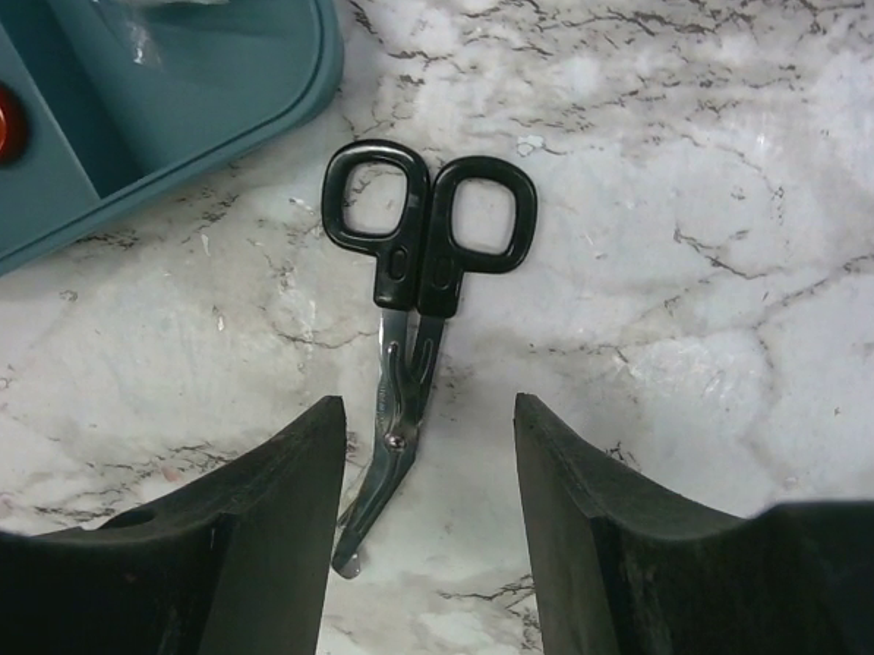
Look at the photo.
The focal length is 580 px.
### Determine whether the dark teal tray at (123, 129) is within 10 cm of the end-effector fingertips.
a) No b) Yes
a

